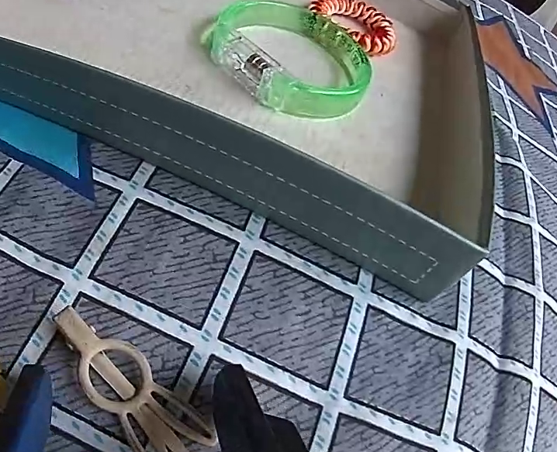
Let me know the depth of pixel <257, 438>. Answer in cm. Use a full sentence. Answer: Relative to the camera, pixel <257, 438> sits at a depth of 8.6 centimeters.
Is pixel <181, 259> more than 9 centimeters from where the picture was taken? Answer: Yes.
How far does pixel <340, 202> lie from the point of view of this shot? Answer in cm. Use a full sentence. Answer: The depth at pixel <340, 202> is 14.7 centimeters.
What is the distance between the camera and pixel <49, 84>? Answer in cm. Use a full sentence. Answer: In this image, the depth of pixel <49, 84> is roughly 14.6 centimeters.
